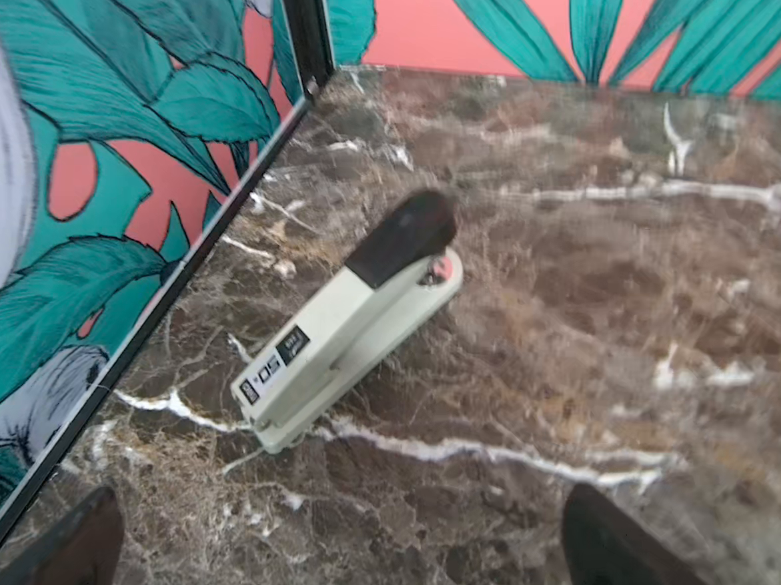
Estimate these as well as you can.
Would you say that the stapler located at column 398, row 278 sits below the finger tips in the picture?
No.
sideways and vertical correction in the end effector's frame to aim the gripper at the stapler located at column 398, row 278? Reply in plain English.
Go 33 mm right and 27 mm down.
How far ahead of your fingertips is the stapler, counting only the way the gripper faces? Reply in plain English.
Estimated 139 mm.
